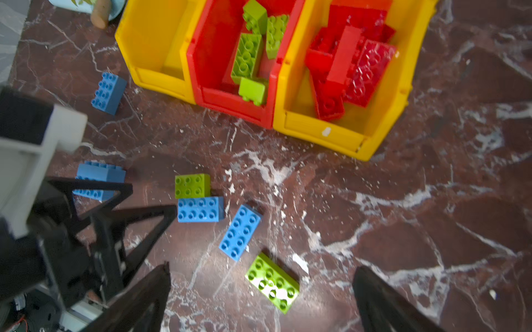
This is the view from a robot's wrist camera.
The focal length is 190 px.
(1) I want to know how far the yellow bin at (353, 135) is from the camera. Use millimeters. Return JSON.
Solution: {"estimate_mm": 209}
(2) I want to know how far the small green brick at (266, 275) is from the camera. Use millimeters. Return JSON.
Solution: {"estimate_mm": 235}
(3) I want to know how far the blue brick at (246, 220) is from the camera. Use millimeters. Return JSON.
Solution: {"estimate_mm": 250}
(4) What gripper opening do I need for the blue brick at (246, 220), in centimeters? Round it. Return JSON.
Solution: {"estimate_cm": 3}
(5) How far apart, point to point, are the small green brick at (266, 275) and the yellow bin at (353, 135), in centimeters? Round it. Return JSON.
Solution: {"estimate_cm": 19}
